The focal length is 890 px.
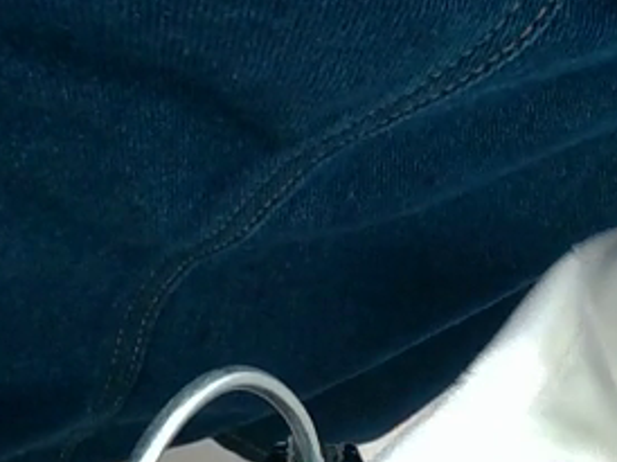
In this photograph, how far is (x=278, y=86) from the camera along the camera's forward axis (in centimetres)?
14.0

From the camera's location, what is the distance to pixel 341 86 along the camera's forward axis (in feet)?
0.468

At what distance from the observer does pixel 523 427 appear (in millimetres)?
180

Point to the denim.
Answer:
[203,82]

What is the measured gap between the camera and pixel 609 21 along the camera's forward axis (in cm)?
14.3
